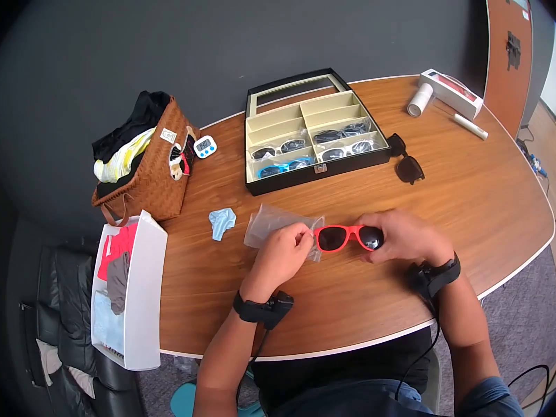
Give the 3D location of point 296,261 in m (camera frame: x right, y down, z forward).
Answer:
(0.028, 0.080, 0.313)

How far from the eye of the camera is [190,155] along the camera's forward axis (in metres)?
0.594

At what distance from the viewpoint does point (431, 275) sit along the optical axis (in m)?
0.254

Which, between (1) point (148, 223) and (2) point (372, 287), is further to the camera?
(1) point (148, 223)

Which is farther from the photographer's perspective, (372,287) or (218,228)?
(218,228)

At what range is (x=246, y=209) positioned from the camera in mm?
490

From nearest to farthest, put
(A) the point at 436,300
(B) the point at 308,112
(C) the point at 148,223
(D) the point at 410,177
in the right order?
1. (A) the point at 436,300
2. (D) the point at 410,177
3. (C) the point at 148,223
4. (B) the point at 308,112

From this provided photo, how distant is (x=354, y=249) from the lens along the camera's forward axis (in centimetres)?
37.9

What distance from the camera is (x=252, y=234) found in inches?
17.75

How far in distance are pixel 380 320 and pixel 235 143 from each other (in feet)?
1.904

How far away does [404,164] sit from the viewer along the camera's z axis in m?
0.423

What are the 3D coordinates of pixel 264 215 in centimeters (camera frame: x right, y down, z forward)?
(-2.9, 1.4, 46.4)

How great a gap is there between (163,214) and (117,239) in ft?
0.544

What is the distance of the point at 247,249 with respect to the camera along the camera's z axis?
44.7 cm

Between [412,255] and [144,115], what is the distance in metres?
0.738

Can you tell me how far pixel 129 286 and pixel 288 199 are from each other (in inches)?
16.26

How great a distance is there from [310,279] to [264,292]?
0.109 meters

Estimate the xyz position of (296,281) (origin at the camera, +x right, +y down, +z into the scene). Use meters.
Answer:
(0.033, 0.135, 0.378)

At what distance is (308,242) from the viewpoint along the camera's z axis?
0.339 metres

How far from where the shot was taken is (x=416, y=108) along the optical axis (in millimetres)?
463

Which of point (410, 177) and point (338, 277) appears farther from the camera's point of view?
point (410, 177)

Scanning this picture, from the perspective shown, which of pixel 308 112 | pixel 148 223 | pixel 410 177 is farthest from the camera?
pixel 308 112

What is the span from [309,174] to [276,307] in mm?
455
